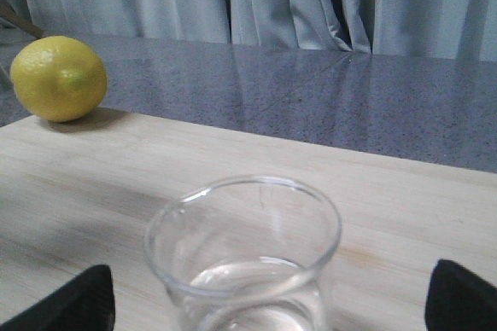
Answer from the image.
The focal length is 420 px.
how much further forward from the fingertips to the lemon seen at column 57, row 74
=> 21.2 cm or so.
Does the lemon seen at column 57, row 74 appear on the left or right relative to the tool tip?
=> Left!
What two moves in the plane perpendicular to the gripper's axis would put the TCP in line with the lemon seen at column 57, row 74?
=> It's 15.4 cm to the left and 3.5 cm up.
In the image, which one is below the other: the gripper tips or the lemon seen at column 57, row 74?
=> The gripper tips appear below the lemon seen at column 57, row 74 in the image.
